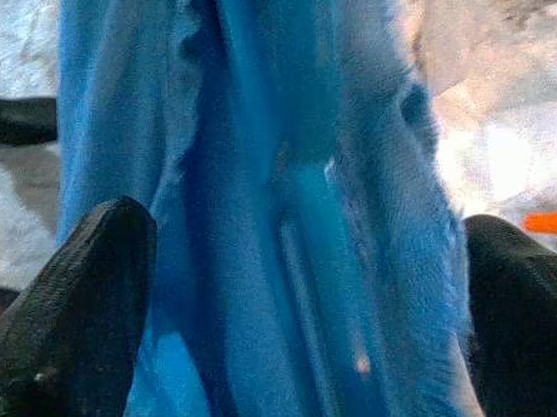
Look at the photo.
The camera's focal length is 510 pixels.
est. distance the surface at (174, 165) to the surface at (537, 171) (centimeters): 99.6
the surface at (182, 24) depth value (centimeters): 10.7
sensor-to-surface at (487, 219) distance (centimeters): 8.9
d(the surface at (537, 115), the surface at (10, 24)) (centimeters): 94.0
range the surface at (182, 24) to the surface at (456, 3) (centimeters): 102.4
